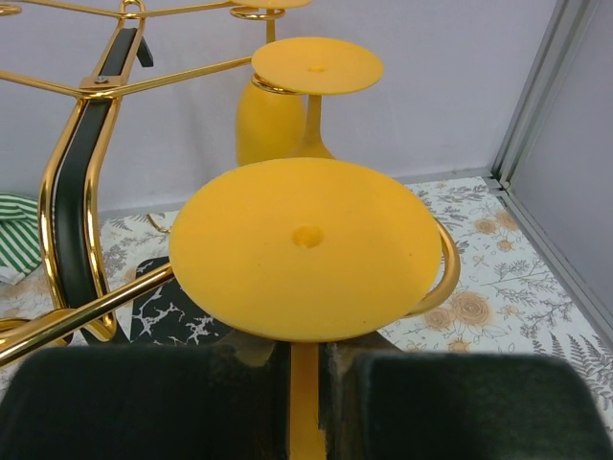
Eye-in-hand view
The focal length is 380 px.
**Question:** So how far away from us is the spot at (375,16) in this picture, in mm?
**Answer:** about 434 millimetres

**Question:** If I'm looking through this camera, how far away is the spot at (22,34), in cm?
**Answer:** about 39.6 centimetres

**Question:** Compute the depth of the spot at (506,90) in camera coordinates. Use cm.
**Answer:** about 53.0 centimetres

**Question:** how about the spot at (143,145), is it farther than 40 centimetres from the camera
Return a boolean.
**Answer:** true

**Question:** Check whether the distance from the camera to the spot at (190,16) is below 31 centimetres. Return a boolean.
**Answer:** false

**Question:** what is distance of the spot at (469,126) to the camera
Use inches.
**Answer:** about 22.2 inches

